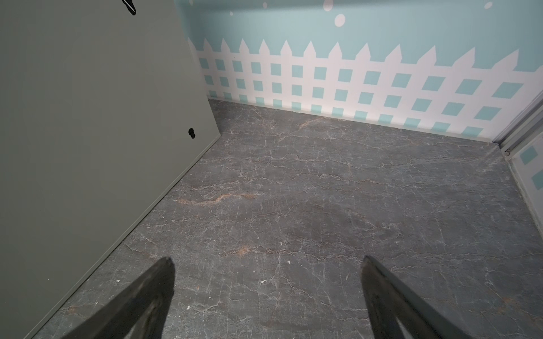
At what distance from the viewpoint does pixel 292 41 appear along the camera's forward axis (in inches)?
18.13

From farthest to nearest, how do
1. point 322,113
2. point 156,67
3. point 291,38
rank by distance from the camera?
point 322,113, point 291,38, point 156,67

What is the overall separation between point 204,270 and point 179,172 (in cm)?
21.8

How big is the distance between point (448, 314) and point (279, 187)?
0.29 metres

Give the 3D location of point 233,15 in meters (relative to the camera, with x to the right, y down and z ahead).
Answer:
(-0.081, -0.340, 0.471)

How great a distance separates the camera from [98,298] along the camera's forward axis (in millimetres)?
297

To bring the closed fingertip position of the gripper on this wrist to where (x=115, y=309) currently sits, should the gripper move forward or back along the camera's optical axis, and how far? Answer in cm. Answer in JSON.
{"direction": "back", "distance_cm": 3.0}

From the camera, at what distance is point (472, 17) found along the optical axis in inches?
12.76

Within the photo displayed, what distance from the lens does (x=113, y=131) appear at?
31.5cm

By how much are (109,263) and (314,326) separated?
345 millimetres

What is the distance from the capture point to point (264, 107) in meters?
0.57

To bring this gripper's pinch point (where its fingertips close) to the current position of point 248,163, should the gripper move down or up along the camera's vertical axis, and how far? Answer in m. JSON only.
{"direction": "up", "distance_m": 0.047}

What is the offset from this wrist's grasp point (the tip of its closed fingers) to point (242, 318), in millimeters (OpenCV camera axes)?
(-32, 152, 168)

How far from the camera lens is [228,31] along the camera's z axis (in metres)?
0.50

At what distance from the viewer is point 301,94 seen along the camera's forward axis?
546 mm

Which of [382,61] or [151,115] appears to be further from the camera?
[382,61]

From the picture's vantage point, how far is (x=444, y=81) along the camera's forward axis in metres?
0.40

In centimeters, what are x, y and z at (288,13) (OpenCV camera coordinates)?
(4.8, -31.1, 42.5)

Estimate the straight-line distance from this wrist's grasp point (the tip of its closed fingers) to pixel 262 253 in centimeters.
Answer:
23.8

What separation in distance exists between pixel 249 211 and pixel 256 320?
156 millimetres

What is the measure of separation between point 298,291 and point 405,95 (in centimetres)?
45.8

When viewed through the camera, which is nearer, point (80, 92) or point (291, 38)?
point (80, 92)

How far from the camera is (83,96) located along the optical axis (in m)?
0.27

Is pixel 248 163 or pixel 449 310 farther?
pixel 248 163

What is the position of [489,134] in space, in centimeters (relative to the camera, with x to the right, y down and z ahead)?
(51.2, -5.7, 43.5)

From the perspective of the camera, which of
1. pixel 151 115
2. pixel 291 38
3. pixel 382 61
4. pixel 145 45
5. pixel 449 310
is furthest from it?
pixel 291 38

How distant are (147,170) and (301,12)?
44.8 cm
